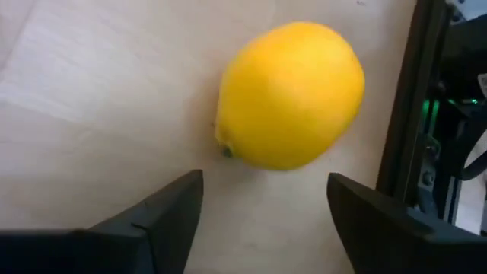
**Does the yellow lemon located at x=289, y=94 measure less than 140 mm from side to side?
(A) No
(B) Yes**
B

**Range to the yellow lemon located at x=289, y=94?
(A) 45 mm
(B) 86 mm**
B

